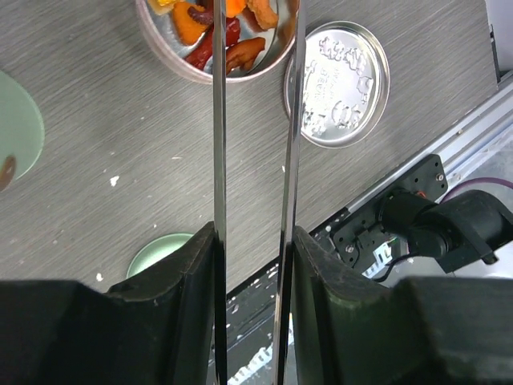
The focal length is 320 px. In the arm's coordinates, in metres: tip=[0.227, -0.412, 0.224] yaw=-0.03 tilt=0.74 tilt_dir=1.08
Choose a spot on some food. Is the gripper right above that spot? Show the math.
Food: at (240, 52)
Going straight down, the gripper lands at: (182, 167)
Gap right in the image ≈ 0.054 m
Gap up in the image ≈ 0.111 m
Image right, in the arm's axes = (cos(yaw), sin(yaw)) = (cos(-0.03), sin(-0.03)) = (1.000, -0.030)
Image up, in the arm's axes = (-sin(yaw), cos(yaw)) = (0.030, 1.000)
Move = gap right · image right + gap up · image up = 0.054 · (1.000, -0.030) + 0.111 · (0.030, 1.000) = (0.057, 0.109) m
Goal = tip + move = (0.227, -0.412) + (0.057, 0.109) = (0.284, -0.303) m
Distance to move = √(0.057² + 0.109²) = 0.123 m
Lined up (within 0.02 m)? 0.123 ≥ 0.02, so no
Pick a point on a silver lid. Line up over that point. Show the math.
Silver lid: at (337, 84)
Going straight down, the gripper lands at: (182, 167)
Gap right in the image ≈ 0.181 m
Gap up in the image ≈ 0.090 m
Image right, in the arm's axes = (cos(yaw), sin(yaw)) = (cos(-0.03), sin(-0.03)) = (1.000, -0.030)
Image up, in the arm's axes = (-sin(yaw), cos(yaw)) = (0.030, 1.000)
Move = gap right · image right + gap up · image up = 0.181 · (1.000, -0.030) + 0.090 · (0.030, 1.000) = (0.184, 0.085) m
Goal = tip + move = (0.227, -0.412) + (0.184, 0.085) = (0.411, -0.327) m
Distance to move = √(0.184² + 0.085²) = 0.203 m
Lined up before the move (within 0.02 m)? 0.203 ≥ 0.02, so no
